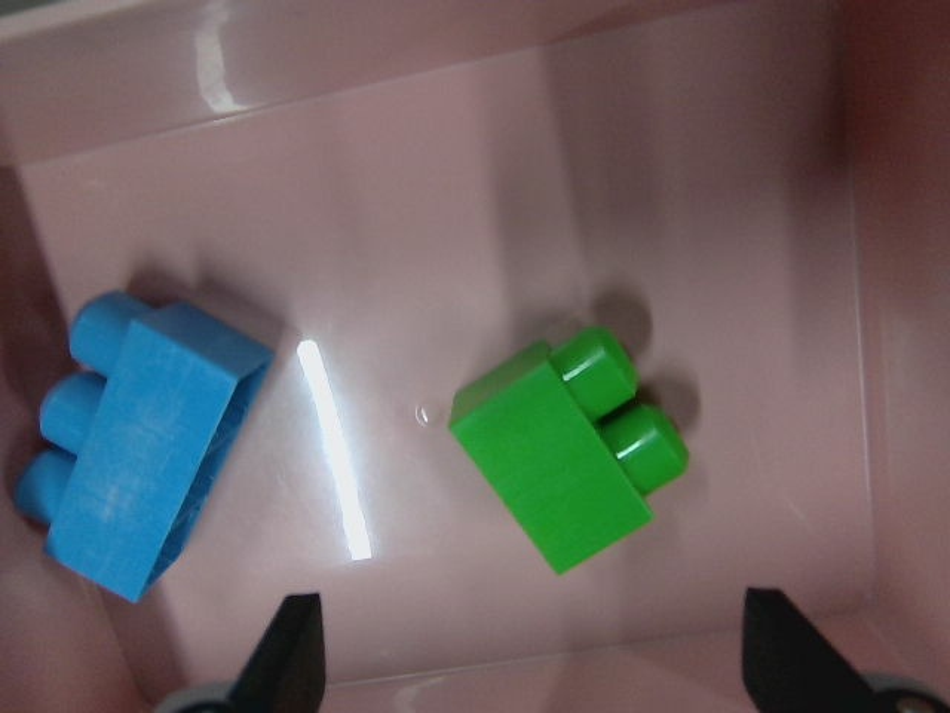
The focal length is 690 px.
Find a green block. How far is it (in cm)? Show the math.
Pixel: (552, 427)
Endpoints: (515, 356), (629, 532)
Apparent size = √((629 - 515)² + (532 - 356)²) = 210 px
Physical size ≈ 6.9 cm
Distance from the camera = focal length · physical size / apparent size = 690 · 6.9 / 210 = 22.7 cm
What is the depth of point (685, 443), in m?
0.252
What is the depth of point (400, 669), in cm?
28.2
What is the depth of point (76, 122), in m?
0.188
